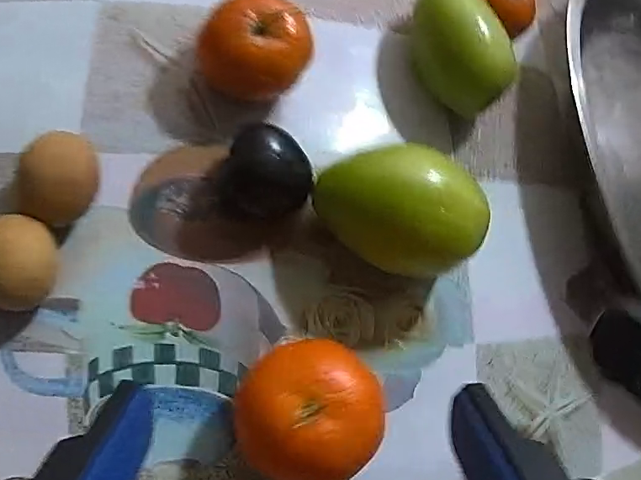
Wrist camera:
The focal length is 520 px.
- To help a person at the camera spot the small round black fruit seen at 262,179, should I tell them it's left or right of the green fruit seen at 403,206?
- Left.
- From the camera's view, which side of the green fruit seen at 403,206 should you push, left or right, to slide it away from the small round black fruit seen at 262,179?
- Left.
